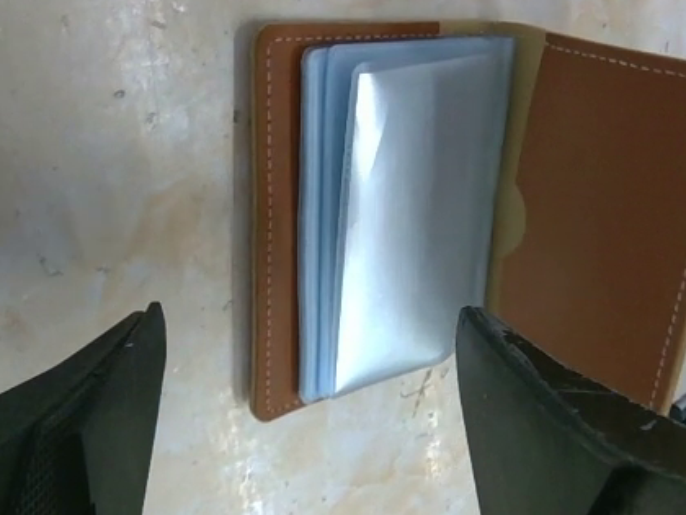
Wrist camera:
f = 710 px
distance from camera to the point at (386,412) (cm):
23
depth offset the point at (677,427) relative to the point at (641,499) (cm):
2
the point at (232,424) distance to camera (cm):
20
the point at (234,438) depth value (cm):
20
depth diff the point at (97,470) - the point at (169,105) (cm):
-5
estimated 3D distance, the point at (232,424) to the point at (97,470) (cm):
10
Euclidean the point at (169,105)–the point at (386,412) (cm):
13
